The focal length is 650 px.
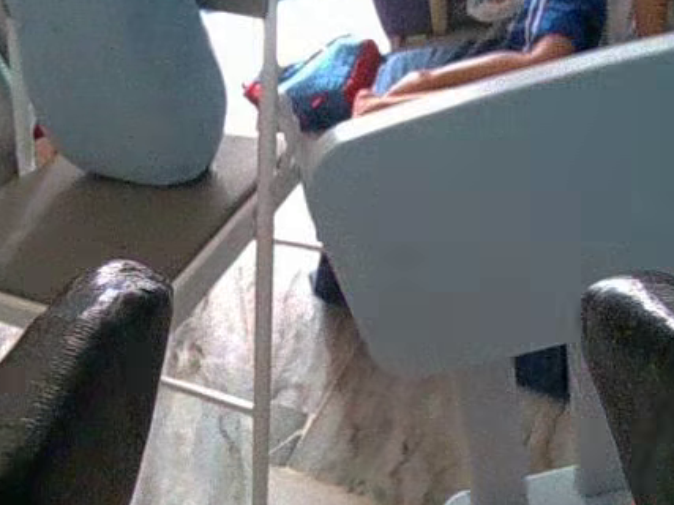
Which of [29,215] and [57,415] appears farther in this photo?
[29,215]

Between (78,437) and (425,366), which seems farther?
(425,366)

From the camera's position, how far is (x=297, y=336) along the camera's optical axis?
109.4cm

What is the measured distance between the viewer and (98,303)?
3.22 inches

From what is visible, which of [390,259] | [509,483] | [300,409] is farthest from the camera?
[300,409]

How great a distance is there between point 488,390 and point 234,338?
0.726m

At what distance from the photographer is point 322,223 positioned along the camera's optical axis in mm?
378

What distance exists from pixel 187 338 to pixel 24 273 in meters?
0.459

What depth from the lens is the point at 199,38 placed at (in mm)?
715

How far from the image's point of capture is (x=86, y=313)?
7.9cm

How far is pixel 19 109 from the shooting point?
886mm

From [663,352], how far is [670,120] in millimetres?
337

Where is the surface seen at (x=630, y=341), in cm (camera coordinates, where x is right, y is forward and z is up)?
(4.0, 8.7, -1.2)

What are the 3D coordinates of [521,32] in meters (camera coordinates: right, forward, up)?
(0.313, 1.097, 0.371)

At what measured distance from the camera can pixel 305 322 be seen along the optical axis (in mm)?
1114

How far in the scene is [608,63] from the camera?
35.2 cm

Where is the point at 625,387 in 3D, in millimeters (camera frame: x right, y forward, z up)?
(40, 90, -19)

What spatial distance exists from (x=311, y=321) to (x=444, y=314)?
709 millimetres

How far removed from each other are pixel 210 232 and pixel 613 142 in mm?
453

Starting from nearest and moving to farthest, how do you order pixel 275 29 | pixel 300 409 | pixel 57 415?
pixel 57 415 < pixel 275 29 < pixel 300 409

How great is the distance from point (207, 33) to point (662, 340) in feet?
2.357

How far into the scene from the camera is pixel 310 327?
1.103 metres

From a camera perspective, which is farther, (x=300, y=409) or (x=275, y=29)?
(x=300, y=409)
